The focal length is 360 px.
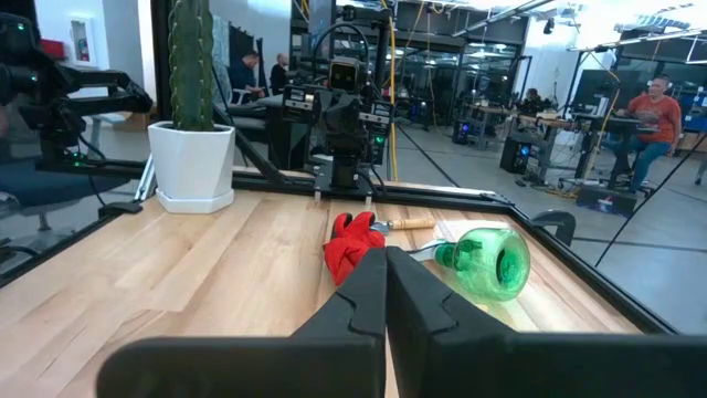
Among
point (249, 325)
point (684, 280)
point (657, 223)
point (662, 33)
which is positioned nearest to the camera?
point (249, 325)

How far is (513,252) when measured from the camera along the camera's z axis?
1.407ft

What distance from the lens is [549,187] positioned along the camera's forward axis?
4581 mm

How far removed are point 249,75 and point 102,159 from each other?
5.15 meters

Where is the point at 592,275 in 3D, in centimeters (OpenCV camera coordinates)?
(35.5, 10.9, 51.9)

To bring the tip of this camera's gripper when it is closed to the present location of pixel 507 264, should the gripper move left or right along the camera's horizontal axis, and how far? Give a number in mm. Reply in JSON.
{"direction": "right", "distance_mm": 179}

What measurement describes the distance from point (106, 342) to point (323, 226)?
356mm

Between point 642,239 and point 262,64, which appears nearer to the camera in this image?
point 642,239

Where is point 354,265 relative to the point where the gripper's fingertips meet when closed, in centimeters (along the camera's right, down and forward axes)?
(-0.7, 5.1, 28.0)

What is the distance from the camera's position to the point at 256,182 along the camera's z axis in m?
0.76

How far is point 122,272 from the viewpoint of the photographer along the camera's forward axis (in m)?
0.42

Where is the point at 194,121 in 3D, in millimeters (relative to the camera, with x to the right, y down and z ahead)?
(-260, -134, 594)

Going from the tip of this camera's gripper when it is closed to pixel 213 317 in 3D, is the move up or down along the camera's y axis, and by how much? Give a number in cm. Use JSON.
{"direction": "down", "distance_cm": 10.1}

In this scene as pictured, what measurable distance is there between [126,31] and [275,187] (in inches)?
237.72

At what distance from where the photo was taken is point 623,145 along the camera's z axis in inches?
162.29

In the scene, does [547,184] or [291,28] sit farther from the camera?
[291,28]

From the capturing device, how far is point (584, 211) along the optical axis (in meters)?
3.81

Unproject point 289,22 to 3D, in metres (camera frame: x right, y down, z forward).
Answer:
(-0.921, -2.715, 5.402)

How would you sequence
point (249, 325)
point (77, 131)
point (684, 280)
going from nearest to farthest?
point (249, 325) → point (77, 131) → point (684, 280)

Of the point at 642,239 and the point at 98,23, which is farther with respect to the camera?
the point at 98,23

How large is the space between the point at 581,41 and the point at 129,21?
6725 mm

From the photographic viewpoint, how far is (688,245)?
10.181 feet

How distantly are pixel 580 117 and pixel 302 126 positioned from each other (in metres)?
4.38

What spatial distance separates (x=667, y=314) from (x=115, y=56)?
6789 millimetres

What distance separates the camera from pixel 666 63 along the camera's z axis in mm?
4908

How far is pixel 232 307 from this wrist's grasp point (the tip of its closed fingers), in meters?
0.32

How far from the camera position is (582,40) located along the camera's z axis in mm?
5242
